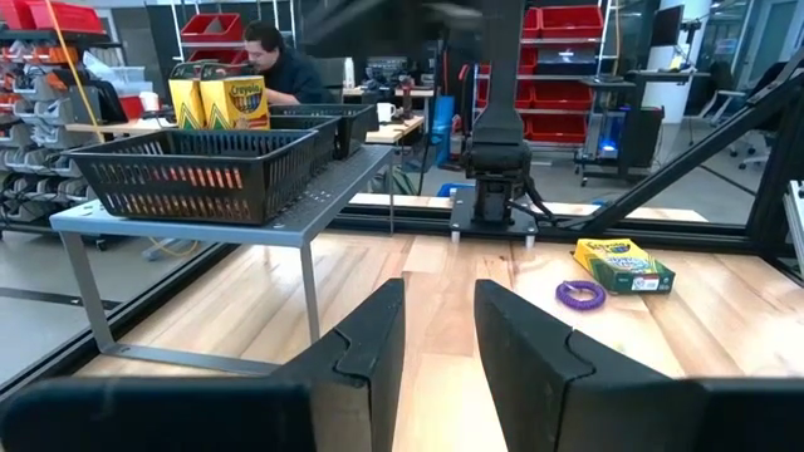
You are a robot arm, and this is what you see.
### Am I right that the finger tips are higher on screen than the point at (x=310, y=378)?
Yes

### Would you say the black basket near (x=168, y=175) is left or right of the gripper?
Left

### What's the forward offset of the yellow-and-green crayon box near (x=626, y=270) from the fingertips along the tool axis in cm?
31.9 centimeters

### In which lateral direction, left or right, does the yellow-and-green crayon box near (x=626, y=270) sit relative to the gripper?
Right

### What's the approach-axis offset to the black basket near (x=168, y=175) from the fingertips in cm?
17.6 centimeters

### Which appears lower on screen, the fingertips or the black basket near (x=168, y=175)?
The fingertips

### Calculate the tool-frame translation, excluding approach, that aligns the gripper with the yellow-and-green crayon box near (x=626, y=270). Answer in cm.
Right: 23.8 centimeters and down: 14.4 centimeters

